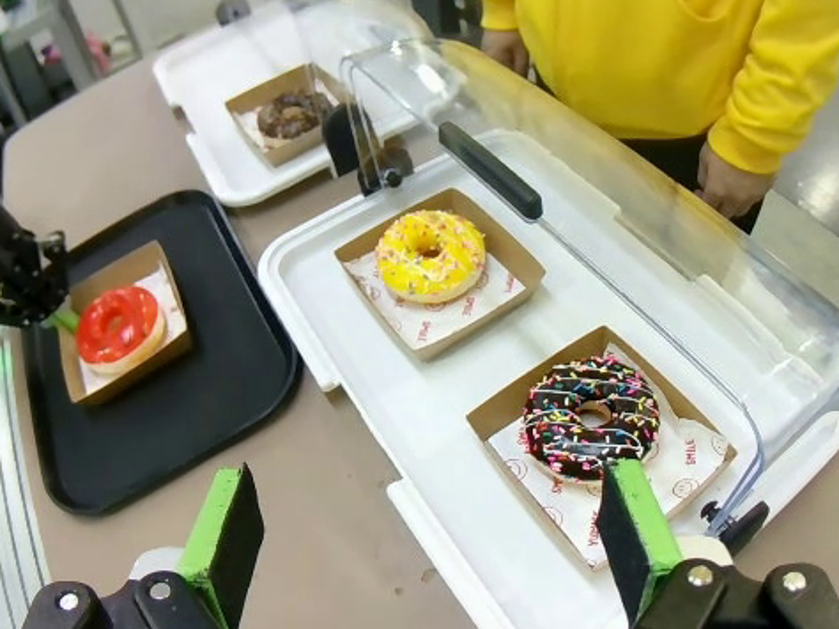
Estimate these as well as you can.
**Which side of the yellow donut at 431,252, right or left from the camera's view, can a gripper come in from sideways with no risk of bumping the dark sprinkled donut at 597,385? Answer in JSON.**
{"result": "left"}

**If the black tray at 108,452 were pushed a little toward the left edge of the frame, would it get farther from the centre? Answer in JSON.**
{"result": "yes"}

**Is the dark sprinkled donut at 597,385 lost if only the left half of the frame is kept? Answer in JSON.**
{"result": "yes"}

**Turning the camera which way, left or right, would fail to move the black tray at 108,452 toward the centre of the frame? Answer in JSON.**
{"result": "right"}

